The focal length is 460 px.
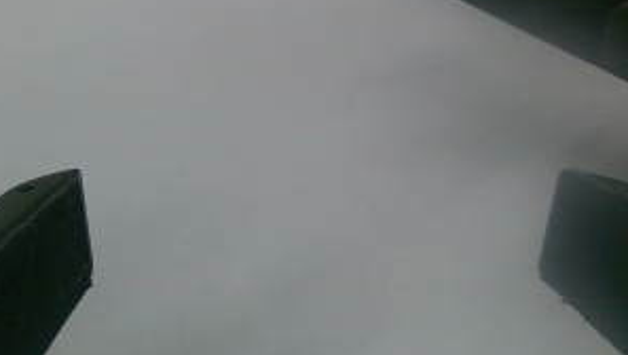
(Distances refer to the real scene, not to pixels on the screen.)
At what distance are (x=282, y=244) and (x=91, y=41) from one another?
197mm

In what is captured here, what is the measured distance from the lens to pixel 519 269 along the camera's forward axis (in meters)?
0.23

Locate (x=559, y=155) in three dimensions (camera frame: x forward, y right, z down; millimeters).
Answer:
(322, 162, -15)

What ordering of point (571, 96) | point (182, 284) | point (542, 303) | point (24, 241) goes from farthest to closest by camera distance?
point (571, 96)
point (542, 303)
point (182, 284)
point (24, 241)

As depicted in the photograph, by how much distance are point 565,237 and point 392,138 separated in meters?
0.20

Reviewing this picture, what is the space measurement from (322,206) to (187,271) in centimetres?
7.6

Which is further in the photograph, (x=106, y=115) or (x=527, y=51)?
(x=527, y=51)

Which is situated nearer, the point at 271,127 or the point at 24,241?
the point at 24,241

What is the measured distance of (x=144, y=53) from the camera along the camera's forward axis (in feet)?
0.97

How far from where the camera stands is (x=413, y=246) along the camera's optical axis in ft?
0.74

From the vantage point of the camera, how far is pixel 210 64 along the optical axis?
0.30 metres

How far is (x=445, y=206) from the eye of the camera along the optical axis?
252mm

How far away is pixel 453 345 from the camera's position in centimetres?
19.4

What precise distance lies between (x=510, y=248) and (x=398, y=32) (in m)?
0.23

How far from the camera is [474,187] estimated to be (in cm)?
27.1

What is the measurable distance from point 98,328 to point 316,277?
0.298ft

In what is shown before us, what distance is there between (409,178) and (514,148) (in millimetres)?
96

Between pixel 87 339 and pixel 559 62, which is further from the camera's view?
pixel 559 62

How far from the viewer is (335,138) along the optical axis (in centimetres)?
27.3

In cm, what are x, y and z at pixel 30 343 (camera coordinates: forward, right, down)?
(6.7, -4.4, 2.6)

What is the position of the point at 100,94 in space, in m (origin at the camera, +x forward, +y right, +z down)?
(0.256, -0.125, -0.049)

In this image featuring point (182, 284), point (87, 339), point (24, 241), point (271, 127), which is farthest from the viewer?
point (271, 127)

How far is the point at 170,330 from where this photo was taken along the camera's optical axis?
0.17 meters
